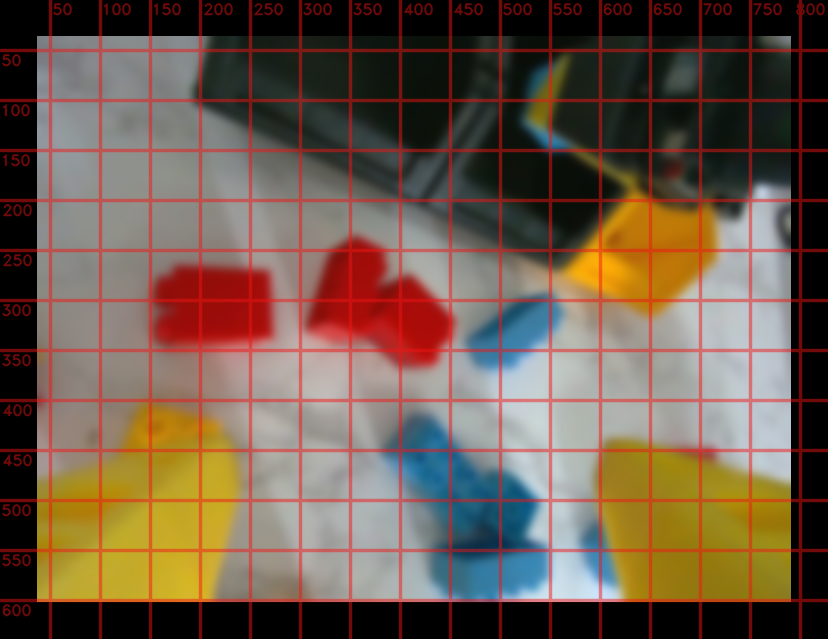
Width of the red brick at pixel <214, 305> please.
Around 3.2 centimetres across.
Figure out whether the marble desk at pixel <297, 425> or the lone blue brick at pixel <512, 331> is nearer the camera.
Pretty sure it's the marble desk.
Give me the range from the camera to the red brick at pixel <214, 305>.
Depth: 18.6 centimetres.
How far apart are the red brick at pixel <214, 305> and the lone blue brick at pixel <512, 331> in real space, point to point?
About 17.1 centimetres, straight-line.
